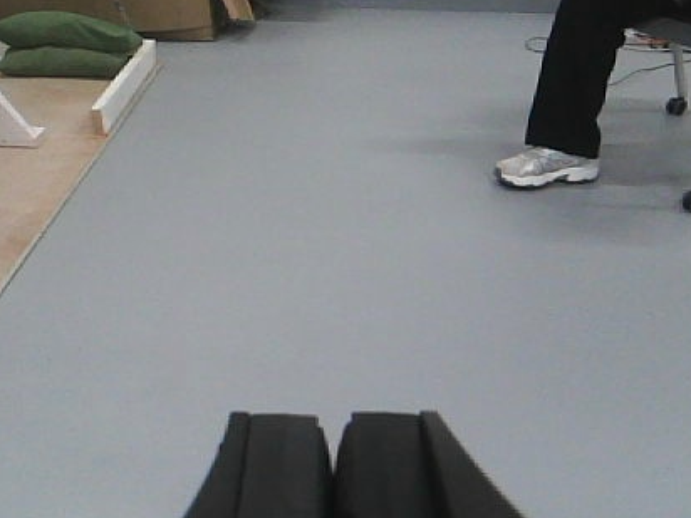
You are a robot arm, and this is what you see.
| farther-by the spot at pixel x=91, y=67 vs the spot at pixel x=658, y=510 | 1.46 m |
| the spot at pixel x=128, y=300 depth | 1.73 m |
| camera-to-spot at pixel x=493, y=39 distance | 3.35 m |
